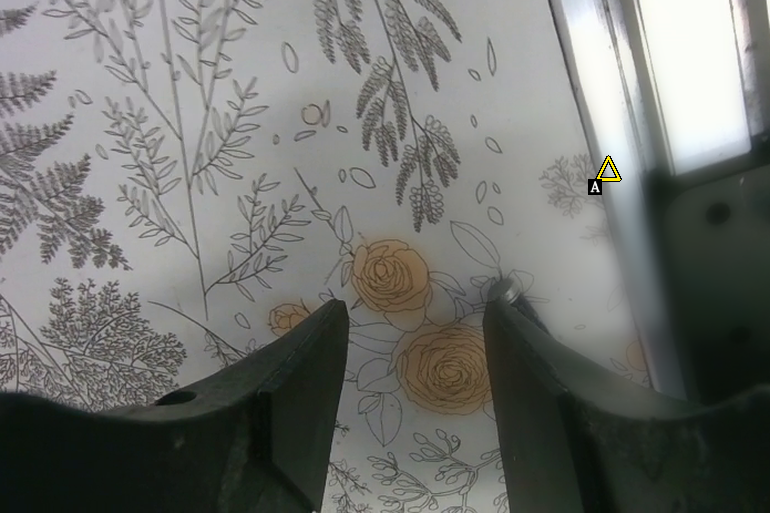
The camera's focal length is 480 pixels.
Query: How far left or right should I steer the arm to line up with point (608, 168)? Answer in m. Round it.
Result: Right by 0.06 meters
